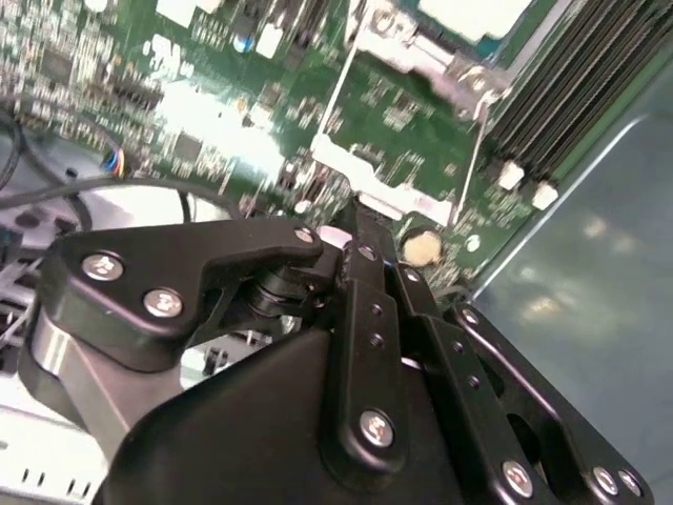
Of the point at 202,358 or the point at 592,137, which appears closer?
the point at 202,358

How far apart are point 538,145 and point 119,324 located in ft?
0.611

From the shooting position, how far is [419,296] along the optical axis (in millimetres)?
119

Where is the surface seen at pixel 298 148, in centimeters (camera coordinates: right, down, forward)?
(-1.7, -4.6, 19.0)

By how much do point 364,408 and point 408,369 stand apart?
2.9cm

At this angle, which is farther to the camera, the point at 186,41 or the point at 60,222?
the point at 60,222

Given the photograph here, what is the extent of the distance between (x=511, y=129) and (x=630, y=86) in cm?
5.2

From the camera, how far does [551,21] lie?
6.43 inches

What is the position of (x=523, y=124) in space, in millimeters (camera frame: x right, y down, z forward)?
(84, -56, 184)

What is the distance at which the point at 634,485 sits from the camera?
0.273ft

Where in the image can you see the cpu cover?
(384,187)

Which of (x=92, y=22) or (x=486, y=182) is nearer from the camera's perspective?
(x=92, y=22)

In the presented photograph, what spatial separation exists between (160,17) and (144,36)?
0.033ft

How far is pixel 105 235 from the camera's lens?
0.075 metres

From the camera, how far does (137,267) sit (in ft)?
0.237

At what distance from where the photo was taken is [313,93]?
0.581 ft

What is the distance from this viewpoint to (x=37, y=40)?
16.4 centimetres

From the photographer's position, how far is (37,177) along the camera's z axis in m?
0.191
